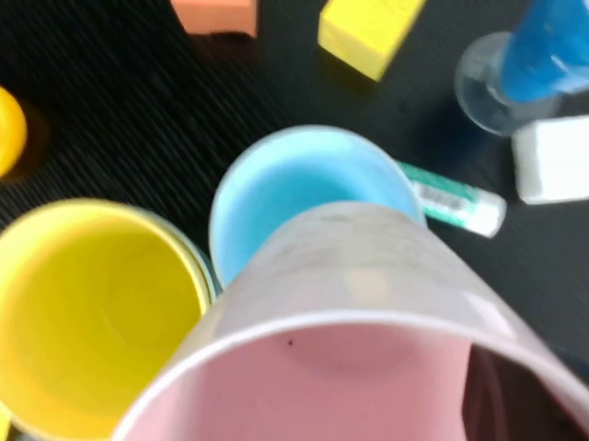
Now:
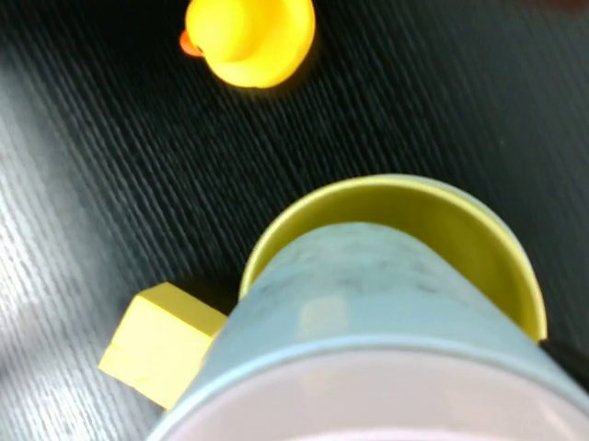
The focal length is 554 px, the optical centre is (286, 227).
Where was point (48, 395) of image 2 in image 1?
out of view
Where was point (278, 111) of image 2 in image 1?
[16, 194]
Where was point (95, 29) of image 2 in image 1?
out of view
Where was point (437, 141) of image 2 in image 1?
[156, 188]
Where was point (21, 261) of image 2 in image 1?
out of view
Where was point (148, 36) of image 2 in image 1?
out of view
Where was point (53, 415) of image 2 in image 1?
out of view
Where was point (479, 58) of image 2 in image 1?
[170, 116]
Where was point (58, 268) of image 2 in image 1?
out of view
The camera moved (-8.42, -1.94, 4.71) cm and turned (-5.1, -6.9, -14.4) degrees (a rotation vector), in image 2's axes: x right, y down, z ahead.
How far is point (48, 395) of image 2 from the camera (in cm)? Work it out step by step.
Match in image 1: out of view, so can't triangulate
Depth ≈ 25.9 cm
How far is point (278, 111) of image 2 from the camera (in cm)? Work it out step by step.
Match in image 1: (16, 194)
Lens distortion: small
Without the rotation = (16, 194) rotated by (5.1, 6.9, 14.4) degrees = (112, 91)
Parallax in x = 112 - 278 = -166 px
Pixels from centre = 112 - 286 = -174 px
Depth = (focal length × move right - pixels from centre × move ahead) / parallax = (554 × (-8.42) - (-174) × 4.71) / (-166) = (-4664.68 - (-819.54)) / (-166) = -3845.14 / (-166) = 23.2 cm
